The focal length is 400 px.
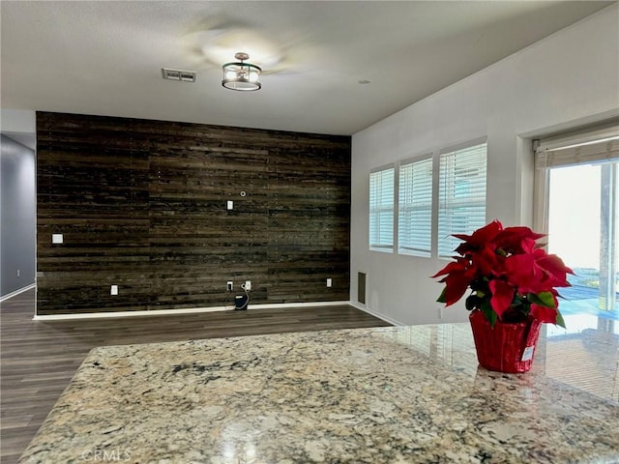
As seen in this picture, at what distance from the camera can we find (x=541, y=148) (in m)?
3.35

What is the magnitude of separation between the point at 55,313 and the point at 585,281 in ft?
20.4

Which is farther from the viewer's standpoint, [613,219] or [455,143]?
[455,143]

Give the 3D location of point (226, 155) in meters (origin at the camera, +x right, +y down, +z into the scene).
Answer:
(-1.28, -1.19, 6.24)

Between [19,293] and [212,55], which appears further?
[19,293]

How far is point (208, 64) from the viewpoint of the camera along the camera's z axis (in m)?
3.74

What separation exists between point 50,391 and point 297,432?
328 cm

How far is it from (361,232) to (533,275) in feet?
18.3

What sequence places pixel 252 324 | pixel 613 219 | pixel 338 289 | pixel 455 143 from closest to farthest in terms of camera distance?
pixel 613 219 → pixel 455 143 → pixel 252 324 → pixel 338 289

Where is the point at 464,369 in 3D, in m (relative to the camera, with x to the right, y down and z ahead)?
(0.41, 0.36, 1.06)

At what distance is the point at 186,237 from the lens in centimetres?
607

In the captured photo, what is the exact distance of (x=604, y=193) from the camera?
2779mm

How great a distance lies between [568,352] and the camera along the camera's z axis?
125cm

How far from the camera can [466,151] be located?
13.5 ft

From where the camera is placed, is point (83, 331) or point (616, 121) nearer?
point (616, 121)

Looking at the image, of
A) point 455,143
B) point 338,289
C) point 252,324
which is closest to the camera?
point 455,143

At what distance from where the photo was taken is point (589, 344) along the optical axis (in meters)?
1.33

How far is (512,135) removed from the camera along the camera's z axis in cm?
350

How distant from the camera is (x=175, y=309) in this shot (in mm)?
6027

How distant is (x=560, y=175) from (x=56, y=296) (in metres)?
6.18

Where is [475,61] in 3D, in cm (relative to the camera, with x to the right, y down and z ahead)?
(149, -153, 361)

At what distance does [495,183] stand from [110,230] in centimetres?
504

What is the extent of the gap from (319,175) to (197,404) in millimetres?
6020
